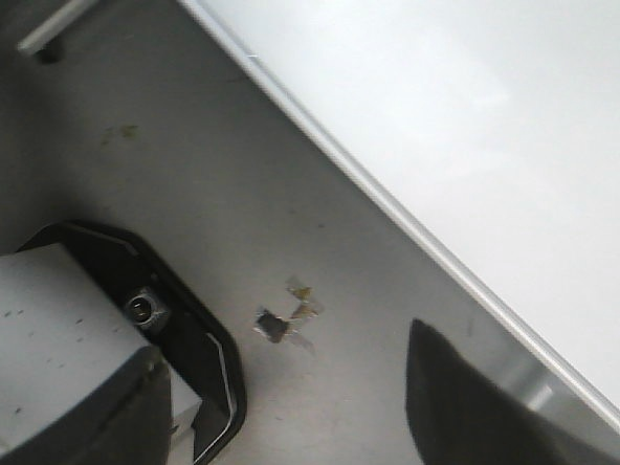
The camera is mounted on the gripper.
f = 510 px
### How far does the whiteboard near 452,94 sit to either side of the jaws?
Roughly 0.105 m to the right.

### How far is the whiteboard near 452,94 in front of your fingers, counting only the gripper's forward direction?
About 0.249 m.

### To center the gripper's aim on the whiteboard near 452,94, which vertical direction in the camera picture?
Up.

